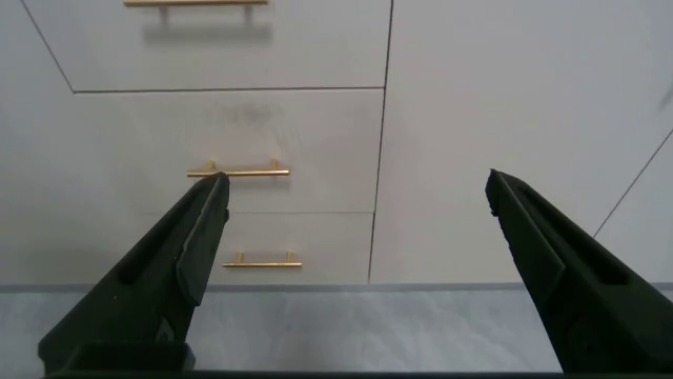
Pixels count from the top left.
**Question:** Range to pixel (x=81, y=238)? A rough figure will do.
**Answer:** 67 centimeters

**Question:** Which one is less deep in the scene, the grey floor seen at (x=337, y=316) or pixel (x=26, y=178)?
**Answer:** pixel (x=26, y=178)

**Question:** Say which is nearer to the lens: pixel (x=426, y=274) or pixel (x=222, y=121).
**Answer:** pixel (x=222, y=121)

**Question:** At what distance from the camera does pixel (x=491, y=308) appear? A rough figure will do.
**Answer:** 78 centimeters

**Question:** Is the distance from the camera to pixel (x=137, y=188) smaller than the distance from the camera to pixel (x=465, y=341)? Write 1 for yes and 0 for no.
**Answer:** 1

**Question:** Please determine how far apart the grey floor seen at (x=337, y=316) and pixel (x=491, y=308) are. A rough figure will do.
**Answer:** 35 centimeters

